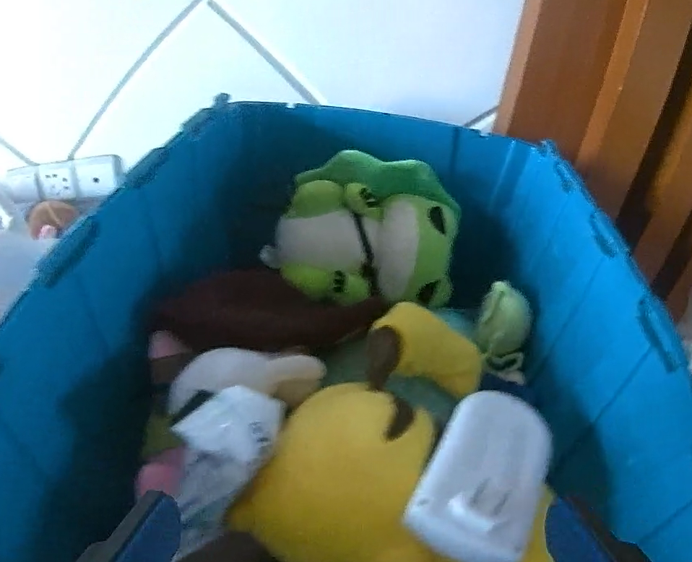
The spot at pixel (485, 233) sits 22.0 inches from the camera.
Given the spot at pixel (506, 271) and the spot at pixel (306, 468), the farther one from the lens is the spot at pixel (506, 271).
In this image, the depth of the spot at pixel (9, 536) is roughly 6.0 inches.
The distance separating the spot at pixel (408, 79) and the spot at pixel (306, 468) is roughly 22.7 inches.
